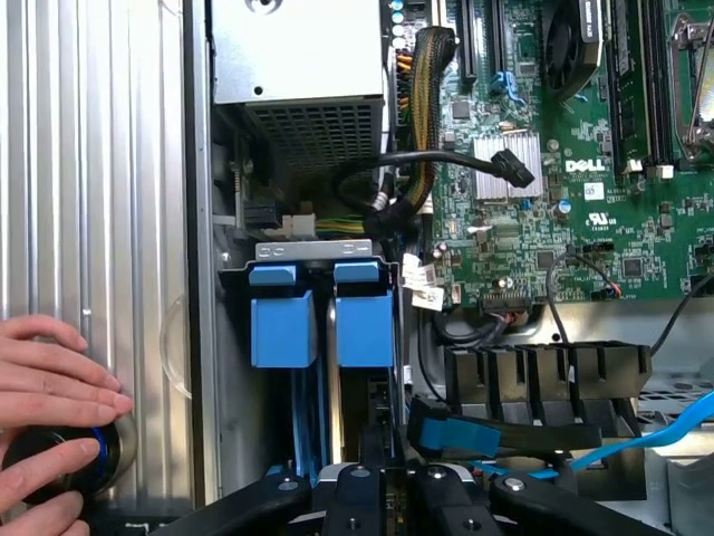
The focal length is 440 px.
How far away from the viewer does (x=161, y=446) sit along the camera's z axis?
33.2 cm

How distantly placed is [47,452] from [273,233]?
0.199 m

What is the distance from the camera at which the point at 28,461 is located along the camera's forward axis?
248 millimetres

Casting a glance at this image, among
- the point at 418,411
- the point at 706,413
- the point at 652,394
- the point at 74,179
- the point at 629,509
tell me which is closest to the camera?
the point at 418,411

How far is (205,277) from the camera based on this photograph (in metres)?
0.156

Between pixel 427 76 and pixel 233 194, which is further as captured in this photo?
pixel 427 76

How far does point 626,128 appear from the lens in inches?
11.47

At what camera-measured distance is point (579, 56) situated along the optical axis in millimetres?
242

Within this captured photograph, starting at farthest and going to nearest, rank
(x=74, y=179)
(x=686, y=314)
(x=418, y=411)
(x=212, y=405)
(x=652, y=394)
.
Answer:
(x=74, y=179) > (x=686, y=314) > (x=652, y=394) > (x=212, y=405) > (x=418, y=411)

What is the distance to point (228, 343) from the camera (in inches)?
6.82

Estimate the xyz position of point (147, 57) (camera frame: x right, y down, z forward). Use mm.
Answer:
(-166, -172, 347)

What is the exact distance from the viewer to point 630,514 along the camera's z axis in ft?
0.707

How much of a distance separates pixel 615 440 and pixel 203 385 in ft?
0.640

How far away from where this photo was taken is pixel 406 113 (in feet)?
0.932

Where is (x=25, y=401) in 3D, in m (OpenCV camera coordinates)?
(-0.202, 0.078, 0.265)

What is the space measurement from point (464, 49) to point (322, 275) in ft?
0.718

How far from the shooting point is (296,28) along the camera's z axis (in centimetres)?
16.3

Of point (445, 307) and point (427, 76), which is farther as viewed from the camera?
point (445, 307)

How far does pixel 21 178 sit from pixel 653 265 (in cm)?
48.0

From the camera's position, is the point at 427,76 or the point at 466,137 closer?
the point at 427,76

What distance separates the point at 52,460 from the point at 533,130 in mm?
375

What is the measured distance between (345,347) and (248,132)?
100 mm

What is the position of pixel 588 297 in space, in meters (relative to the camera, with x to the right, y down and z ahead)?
(0.161, 0.017, 0.302)
